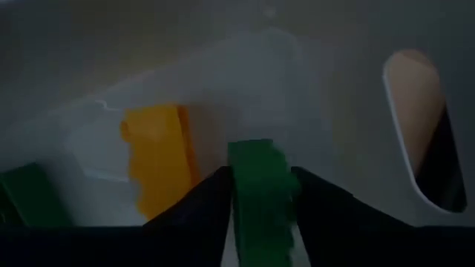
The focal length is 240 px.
(1) If the green block seen at (260, 196) and the yellow block seen at (157, 157) traded places, would the yellow block seen at (157, 157) then be on the left or right of the green block seen at (260, 196) in the photo? Answer in JSON.
Solution: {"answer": "right"}
(2) Which one, the yellow block seen at (157, 157) or the green block seen at (260, 196), is not the leftmost of the two? Answer in JSON.
Solution: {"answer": "the green block"}
